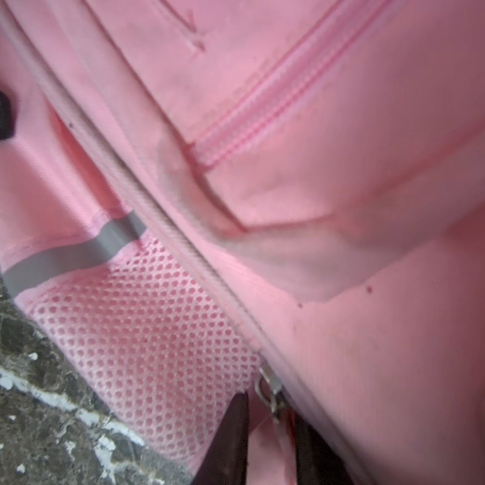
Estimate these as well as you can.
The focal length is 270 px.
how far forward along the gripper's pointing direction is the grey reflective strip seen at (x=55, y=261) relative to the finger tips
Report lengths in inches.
0.8 inches.
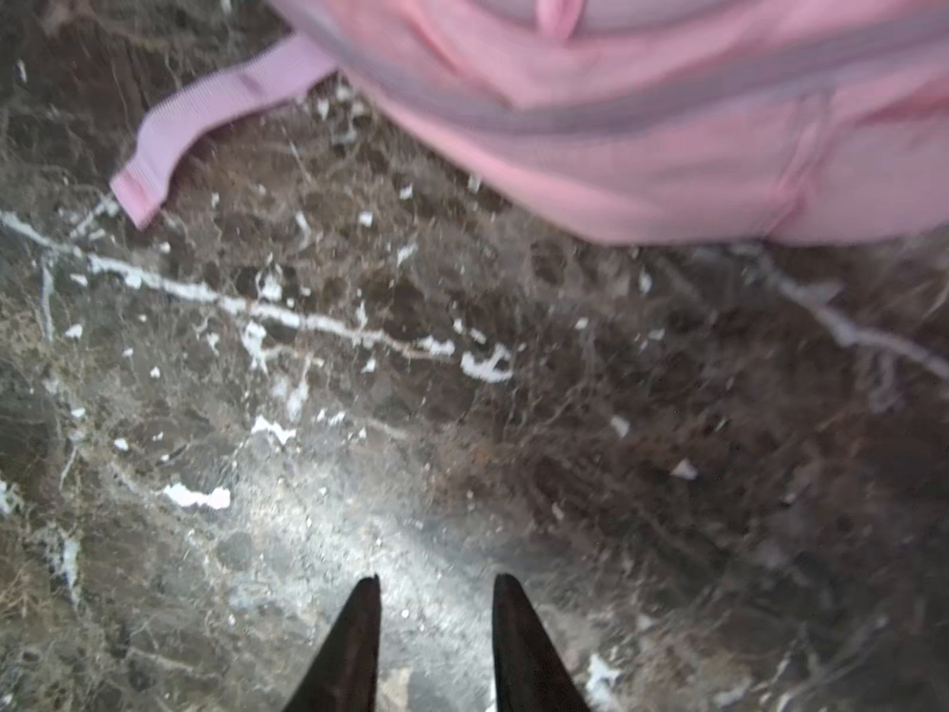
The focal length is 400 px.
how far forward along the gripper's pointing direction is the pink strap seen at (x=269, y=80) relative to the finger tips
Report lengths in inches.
6.1 inches.
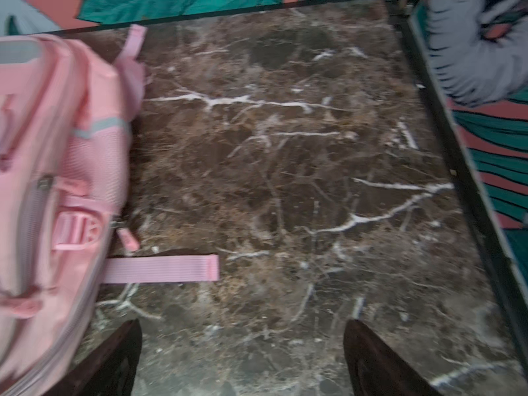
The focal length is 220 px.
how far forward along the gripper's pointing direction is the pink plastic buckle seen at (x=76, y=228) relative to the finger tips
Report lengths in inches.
4.6 inches.
